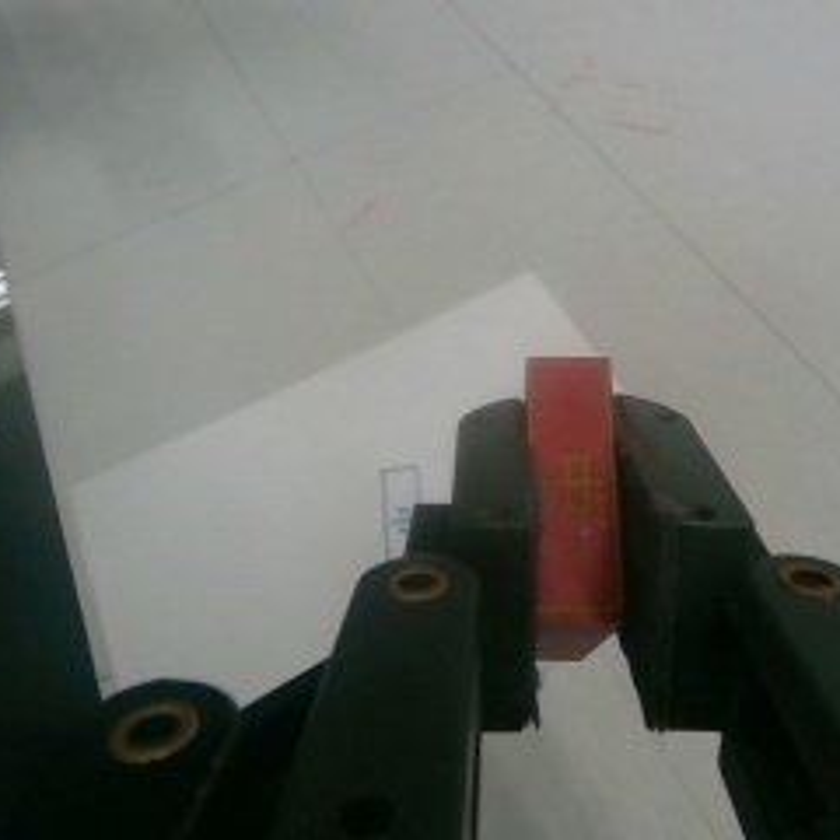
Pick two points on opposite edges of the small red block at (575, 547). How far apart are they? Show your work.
Real size ≈ 4.0 cm
Opposite edges: (567, 357), (581, 657)
Size in pixels = √((581 − 567)² + (657 − 357)²) = 300 px
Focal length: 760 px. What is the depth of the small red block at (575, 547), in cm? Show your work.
Depth = focal length × real size ÷ size in pixels = 760 × 4.0 ÷ 300 = 10.1 cm
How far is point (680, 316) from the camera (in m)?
0.222
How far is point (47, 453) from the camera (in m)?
0.221
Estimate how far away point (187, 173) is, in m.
0.277
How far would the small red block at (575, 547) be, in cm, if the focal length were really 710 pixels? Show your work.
Depth = focal length × real size ÷ size in pixels = 710 × 4.0 ÷ 300 = 9.5 cm
